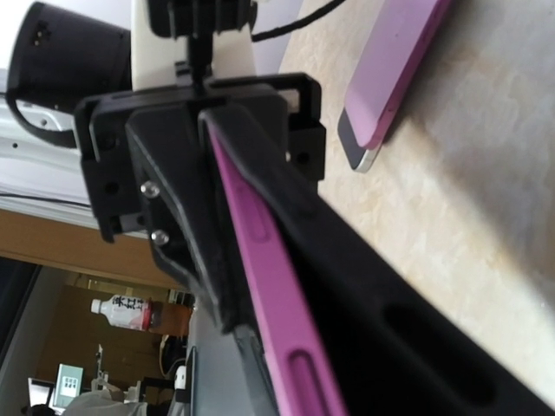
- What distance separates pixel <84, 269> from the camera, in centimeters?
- 159.9 centimeters
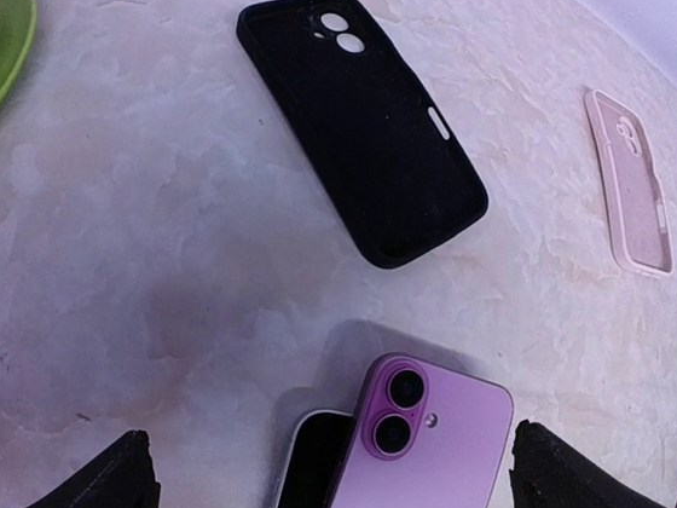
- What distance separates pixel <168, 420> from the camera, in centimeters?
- 14.1 centimeters
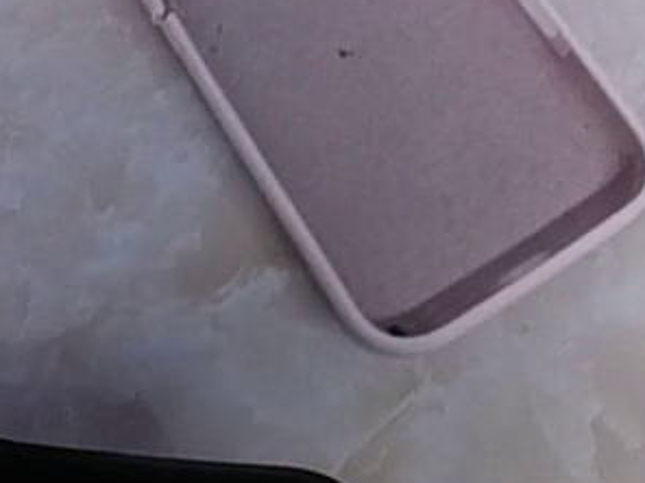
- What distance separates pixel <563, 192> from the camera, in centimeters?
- 15.9 centimeters
